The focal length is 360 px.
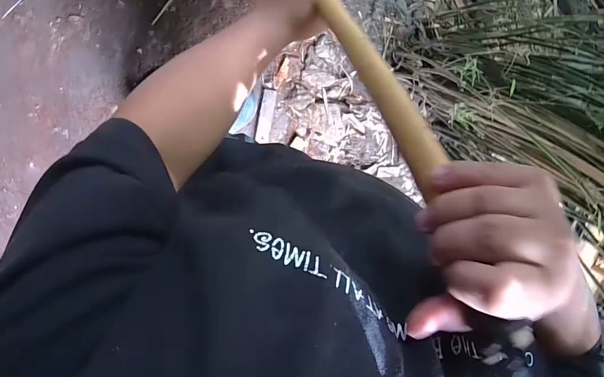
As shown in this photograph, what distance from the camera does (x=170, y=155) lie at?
0.974 feet

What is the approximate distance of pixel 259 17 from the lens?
1.199 ft

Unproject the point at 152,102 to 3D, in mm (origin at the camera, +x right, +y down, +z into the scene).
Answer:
(-132, -78, 292)

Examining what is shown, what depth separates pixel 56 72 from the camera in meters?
0.98

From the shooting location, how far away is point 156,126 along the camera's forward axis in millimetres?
291

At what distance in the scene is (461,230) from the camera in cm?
17.6

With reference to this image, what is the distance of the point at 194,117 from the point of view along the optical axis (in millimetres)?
313

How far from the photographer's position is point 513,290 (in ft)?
0.47

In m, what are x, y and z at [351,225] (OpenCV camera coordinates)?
(0.038, 0.028, 0.272)

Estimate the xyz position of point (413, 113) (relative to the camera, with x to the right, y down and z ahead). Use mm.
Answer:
(84, -54, 250)

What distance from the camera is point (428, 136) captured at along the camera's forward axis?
23.7 centimetres

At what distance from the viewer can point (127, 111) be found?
0.928 ft
